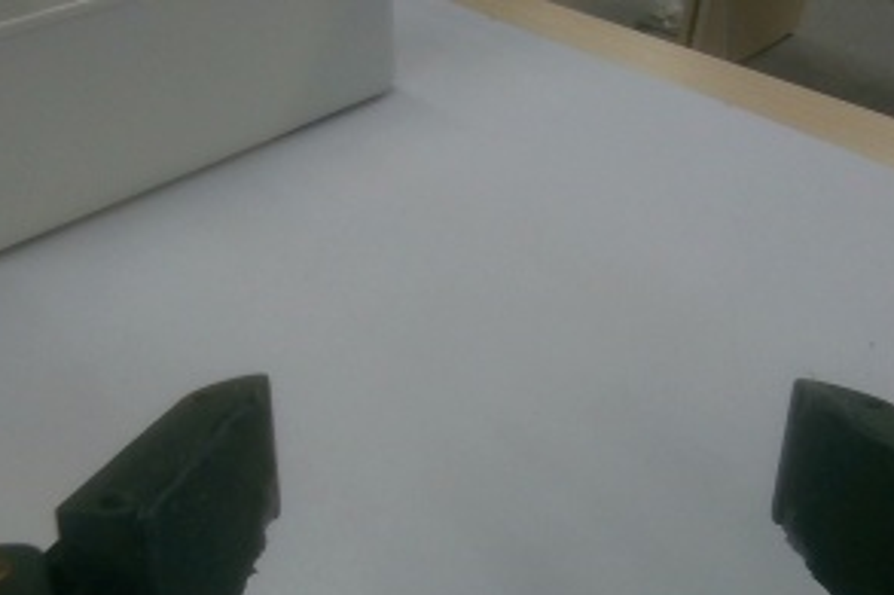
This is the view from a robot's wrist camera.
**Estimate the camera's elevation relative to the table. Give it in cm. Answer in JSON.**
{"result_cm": 19.5}

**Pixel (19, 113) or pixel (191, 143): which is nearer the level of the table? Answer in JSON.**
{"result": "pixel (191, 143)"}

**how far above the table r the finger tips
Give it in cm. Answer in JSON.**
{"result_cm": 10.7}

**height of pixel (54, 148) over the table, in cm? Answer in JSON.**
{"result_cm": 4.2}

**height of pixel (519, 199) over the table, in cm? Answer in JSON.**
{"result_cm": 0.0}

